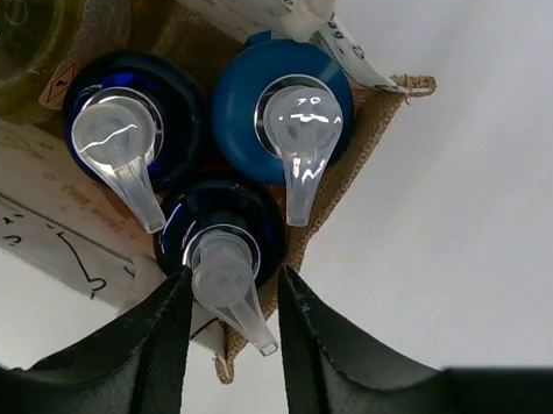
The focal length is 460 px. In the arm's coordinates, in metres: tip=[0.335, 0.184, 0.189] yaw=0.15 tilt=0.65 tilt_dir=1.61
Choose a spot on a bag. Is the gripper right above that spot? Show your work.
Bag: pixel (9, 180)
Spot straight below the gripper: (233, 272)
Error right in the image ≈ -0.088 m
Error up in the image ≈ 0.022 m
Image right, in the arm's axes = (cos(yaw), sin(yaw)) = (cos(0.15), sin(0.15)) = (0.989, 0.149)
Image up, in the arm's axes = (-sin(yaw), cos(yaw)) = (-0.149, 0.989)
Move = error right × image right + error up × image up = -0.088 × (0.989, 0.149) + 0.022 × (-0.149, 0.989) = (-0.090, 0.009) m
Target = tip + move = (0.335, 0.184) + (-0.090, 0.009) = (0.245, 0.193) m
Length of the move = √((-0.090)² + 0.009²) = 0.090 m
Lined up (within 0.02 m)? 0.090 ≥ 0.02, so no
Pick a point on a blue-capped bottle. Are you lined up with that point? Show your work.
Blue-capped bottle: pixel (134, 113)
Spot straight below the gripper: (233, 272)
Error right in the image ≈ -0.029 m
Error up in the image ≈ 0.051 m
Image right, in the arm's axes = (cos(yaw), sin(yaw)) = (cos(0.15), sin(0.15)) = (0.989, 0.149)
Image up, in the arm's axes = (-sin(yaw), cos(yaw)) = (-0.149, 0.989)
Move = error right × image right + error up × image up = -0.029 × (0.989, 0.149) + 0.051 × (-0.149, 0.989) = (-0.036, 0.046) m
Target = tip + move = (0.335, 0.184) + (-0.036, 0.046) = (0.299, 0.230) m
Length of the move = √((-0.036)² + 0.046²) = 0.058 m
Lined up (within 0.02 m)? 0.058 ≥ 0.02, so no
